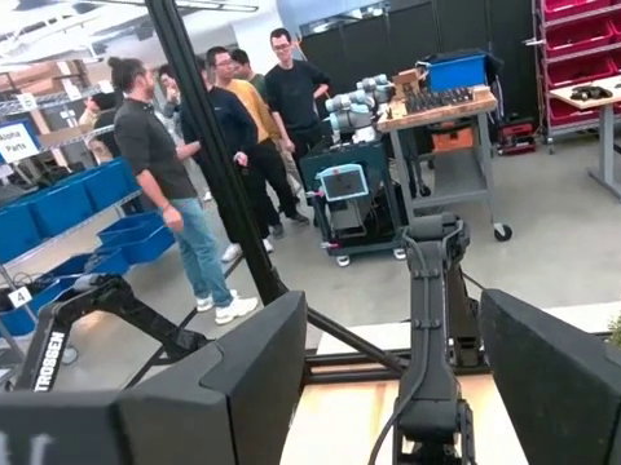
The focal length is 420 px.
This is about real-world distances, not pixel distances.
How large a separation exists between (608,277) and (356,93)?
1893 mm

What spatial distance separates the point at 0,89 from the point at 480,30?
409.4 cm

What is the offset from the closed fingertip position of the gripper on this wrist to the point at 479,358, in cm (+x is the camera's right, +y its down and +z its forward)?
(31.4, 23.1, 69.0)

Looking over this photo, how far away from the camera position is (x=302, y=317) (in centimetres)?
9.7

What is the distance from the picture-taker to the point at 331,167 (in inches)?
113.09

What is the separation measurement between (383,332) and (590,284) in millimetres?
1779

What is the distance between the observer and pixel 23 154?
2.94m

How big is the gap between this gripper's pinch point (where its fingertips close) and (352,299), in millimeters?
2658

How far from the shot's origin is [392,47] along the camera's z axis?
439.9cm

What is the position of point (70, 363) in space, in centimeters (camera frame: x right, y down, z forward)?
(-167.3, 92.3, 308.5)

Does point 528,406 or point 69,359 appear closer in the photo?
point 528,406

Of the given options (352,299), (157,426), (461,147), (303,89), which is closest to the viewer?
(157,426)

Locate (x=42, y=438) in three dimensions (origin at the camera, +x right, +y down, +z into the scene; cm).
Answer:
(-2.4, 1.8, 3.9)

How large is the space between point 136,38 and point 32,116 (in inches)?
74.71

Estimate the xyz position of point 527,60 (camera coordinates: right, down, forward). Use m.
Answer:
(2.196, -1.753, 4.033)

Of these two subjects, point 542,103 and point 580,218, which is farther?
point 542,103

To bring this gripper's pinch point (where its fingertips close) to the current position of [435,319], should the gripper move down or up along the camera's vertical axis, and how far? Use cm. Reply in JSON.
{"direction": "down", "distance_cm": 8.1}

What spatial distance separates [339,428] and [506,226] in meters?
2.47

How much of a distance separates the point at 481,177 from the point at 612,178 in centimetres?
104.1

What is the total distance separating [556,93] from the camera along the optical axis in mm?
3080

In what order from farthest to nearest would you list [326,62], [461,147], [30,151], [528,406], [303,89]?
[326,62], [461,147], [303,89], [30,151], [528,406]

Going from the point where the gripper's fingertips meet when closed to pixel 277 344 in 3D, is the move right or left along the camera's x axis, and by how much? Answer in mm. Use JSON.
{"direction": "left", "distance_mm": 27}

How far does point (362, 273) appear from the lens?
296.6 centimetres

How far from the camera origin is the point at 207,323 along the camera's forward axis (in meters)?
3.01

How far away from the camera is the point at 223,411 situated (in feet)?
0.19

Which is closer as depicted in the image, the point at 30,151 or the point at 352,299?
the point at 352,299

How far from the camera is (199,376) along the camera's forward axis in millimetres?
64
